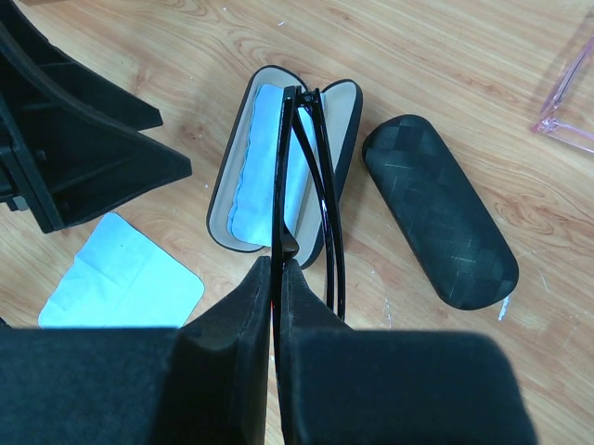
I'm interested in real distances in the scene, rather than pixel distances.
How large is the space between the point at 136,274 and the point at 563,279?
1.210 ft

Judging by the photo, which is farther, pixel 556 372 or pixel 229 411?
pixel 556 372

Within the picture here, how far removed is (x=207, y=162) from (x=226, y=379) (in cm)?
31.9

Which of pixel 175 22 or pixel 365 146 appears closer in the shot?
pixel 365 146

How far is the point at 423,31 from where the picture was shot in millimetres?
322

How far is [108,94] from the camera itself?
246 millimetres

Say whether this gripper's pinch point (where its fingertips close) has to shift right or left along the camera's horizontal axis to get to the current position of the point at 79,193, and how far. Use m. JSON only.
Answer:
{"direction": "left", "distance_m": 0.108}

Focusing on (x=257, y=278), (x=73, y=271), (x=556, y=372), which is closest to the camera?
(x=257, y=278)

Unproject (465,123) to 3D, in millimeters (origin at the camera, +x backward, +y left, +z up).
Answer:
(-305, -145, 82)

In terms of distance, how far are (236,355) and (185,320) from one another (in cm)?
30.2

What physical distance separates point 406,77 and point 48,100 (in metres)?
0.27

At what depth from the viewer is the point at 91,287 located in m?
0.36

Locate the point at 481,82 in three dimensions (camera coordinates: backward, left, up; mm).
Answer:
(-306, -160, 117)

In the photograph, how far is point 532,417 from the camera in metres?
0.27

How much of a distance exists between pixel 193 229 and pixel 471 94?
27.7 centimetres

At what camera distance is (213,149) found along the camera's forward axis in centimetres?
34.9

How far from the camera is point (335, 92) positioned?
0.30 metres

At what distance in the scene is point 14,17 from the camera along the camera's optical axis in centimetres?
20.2

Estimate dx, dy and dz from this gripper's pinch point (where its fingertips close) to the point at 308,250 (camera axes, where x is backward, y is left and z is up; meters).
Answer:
(-0.130, -0.017, -0.004)

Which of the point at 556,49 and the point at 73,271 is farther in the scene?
the point at 73,271

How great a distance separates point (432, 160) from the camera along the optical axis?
0.881ft

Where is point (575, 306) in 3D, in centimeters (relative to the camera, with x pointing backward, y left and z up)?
(-27.2, -21.5, -6.6)

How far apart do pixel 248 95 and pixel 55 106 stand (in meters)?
0.17

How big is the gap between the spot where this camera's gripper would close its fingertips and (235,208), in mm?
168

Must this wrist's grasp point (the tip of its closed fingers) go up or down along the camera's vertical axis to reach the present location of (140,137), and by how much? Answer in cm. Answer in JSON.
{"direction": "up", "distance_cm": 6.4}

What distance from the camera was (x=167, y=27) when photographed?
37.8 centimetres

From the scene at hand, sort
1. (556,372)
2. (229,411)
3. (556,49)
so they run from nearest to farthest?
(229,411) → (556,372) → (556,49)
